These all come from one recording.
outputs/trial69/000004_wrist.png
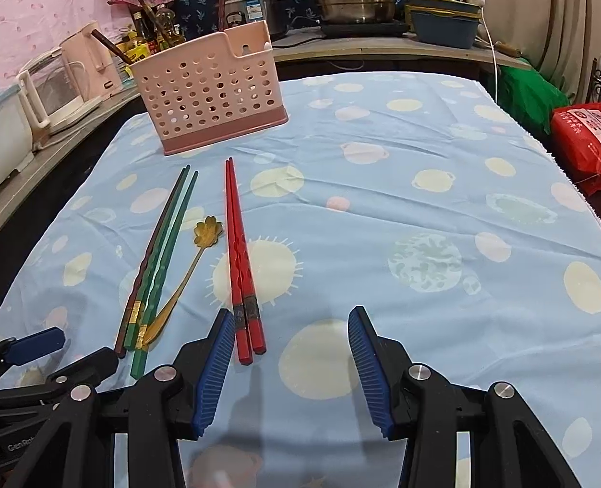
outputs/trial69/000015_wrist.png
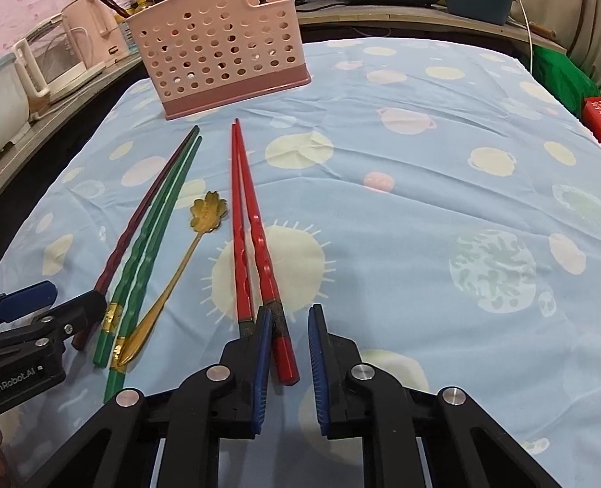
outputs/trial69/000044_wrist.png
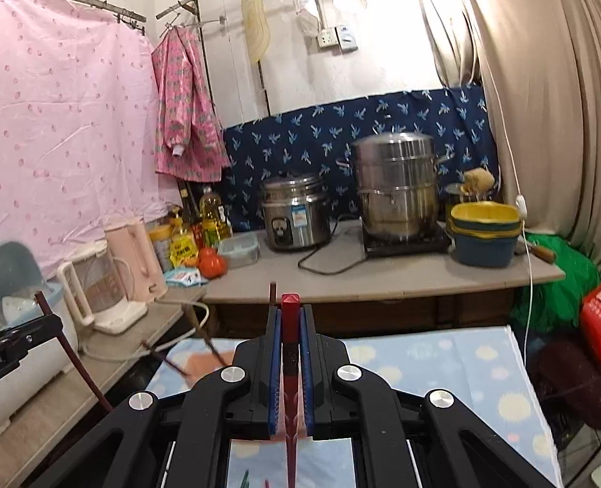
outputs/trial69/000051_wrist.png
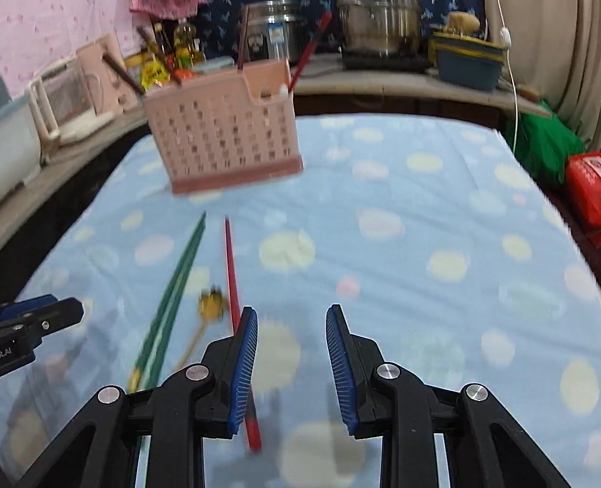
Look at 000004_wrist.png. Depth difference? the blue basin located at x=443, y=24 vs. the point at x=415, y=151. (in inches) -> 11.0
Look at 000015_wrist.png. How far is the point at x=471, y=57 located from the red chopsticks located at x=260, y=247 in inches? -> 17.2
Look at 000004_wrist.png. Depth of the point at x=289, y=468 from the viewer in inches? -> 4.5
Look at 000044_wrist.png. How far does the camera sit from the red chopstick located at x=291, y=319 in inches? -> 4.0
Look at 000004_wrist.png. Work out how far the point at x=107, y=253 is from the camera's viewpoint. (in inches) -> 10.0
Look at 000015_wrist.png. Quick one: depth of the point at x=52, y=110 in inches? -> 15.5
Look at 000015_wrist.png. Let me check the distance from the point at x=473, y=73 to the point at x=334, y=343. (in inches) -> 14.9
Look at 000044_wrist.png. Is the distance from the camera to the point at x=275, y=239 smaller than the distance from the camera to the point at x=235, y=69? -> Yep
